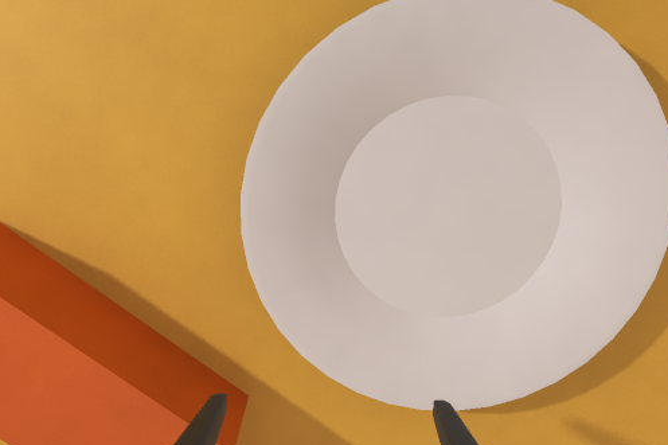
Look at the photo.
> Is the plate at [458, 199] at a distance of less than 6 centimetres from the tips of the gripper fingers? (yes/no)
No
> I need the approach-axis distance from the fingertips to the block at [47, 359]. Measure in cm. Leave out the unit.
4.6
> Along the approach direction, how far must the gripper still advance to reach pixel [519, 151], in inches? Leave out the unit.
3.2
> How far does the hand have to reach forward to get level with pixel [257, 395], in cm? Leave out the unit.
8.3
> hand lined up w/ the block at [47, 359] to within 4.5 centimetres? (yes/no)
No
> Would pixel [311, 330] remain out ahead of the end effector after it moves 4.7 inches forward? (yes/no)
No
